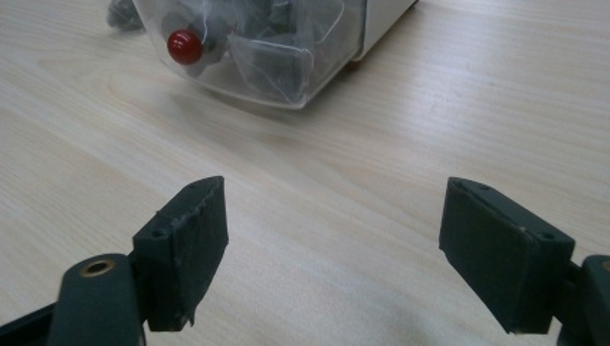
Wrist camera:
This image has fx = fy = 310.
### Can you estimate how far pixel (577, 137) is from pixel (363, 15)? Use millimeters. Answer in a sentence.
Pixel (577, 137) lies at a distance from pixel (363, 15) of about 147 millimeters.

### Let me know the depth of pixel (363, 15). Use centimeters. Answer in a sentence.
Pixel (363, 15) has a depth from the camera of 19.3 centimeters.

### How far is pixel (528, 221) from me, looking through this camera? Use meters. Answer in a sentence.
The depth of pixel (528, 221) is 0.070 meters.

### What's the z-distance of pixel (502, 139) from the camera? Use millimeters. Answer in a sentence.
Pixel (502, 139) sits 185 millimeters from the camera.

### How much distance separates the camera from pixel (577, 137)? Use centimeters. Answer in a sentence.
From the lens, pixel (577, 137) is about 18.3 centimeters away.

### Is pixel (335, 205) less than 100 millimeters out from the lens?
No

